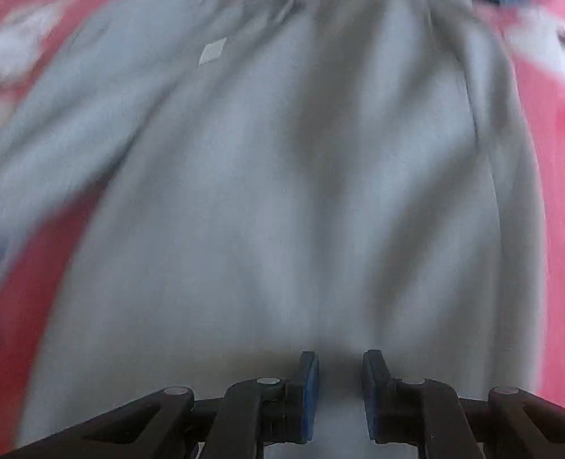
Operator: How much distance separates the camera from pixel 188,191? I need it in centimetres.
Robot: 21.3
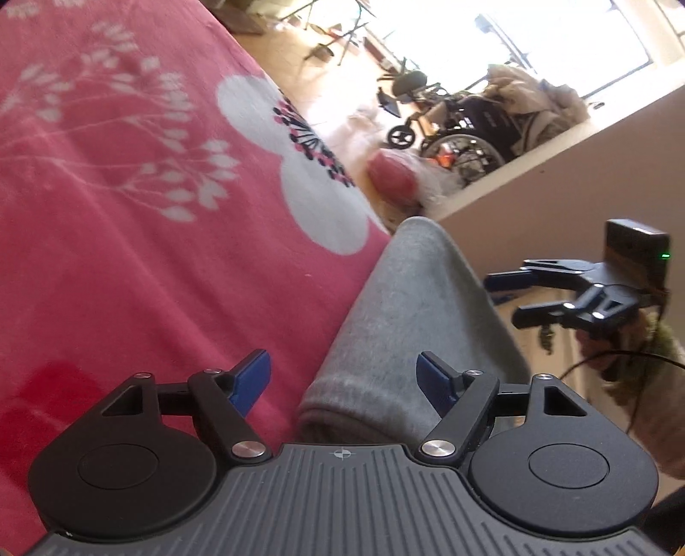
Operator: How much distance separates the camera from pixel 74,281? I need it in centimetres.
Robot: 9.9
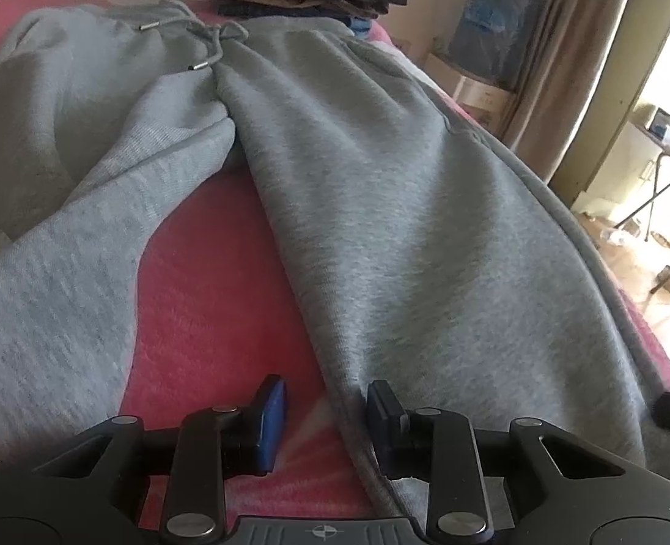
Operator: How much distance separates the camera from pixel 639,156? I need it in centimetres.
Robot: 149.1
